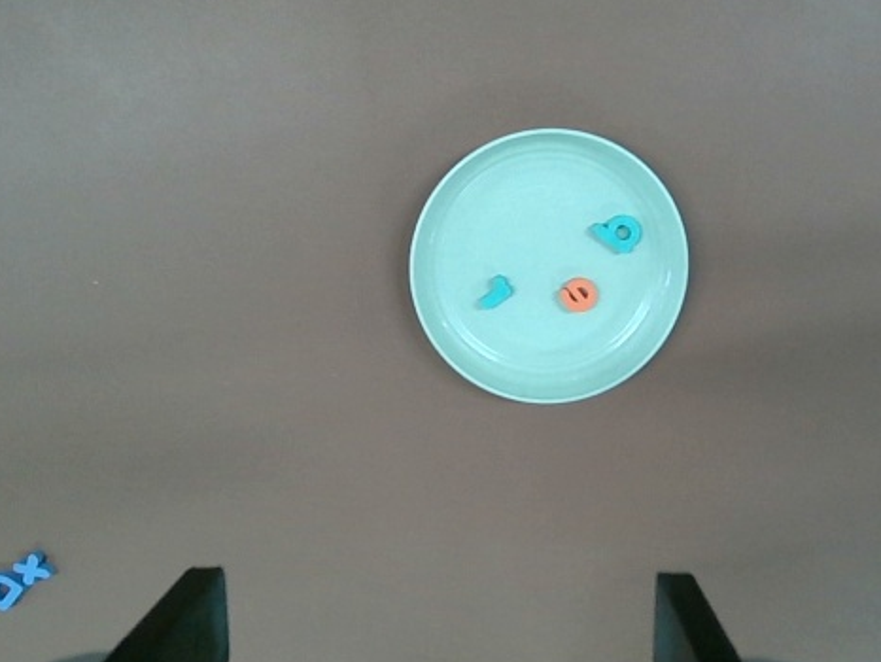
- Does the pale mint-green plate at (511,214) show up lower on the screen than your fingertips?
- No.
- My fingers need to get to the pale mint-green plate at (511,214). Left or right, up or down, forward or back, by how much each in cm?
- I can touch the pale mint-green plate with my fingertips by moving 2.5 cm right, 9.5 cm up and 38.1 cm forward.
